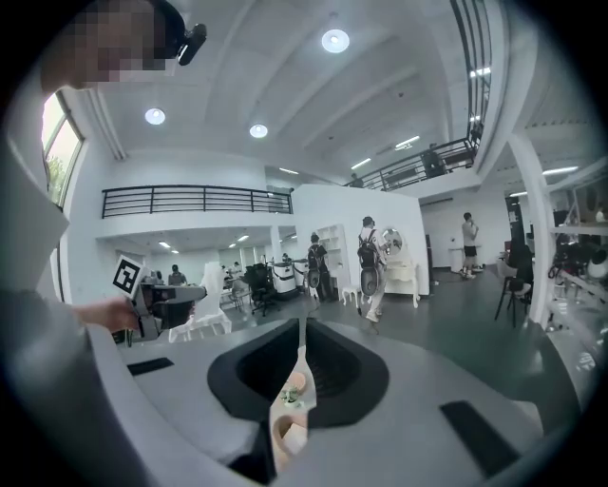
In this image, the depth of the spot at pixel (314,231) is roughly 14.1 feet.
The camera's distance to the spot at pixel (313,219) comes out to 14.3 feet.
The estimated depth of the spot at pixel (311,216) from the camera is 14.4 feet.
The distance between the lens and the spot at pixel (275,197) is 16.9 feet.
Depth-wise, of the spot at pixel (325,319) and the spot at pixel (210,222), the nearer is the spot at pixel (325,319).
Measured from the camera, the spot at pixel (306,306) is 10.8 feet away.
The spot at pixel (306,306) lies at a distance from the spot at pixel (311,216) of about 8.6 feet.
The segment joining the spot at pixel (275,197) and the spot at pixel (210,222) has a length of 8.3 feet.
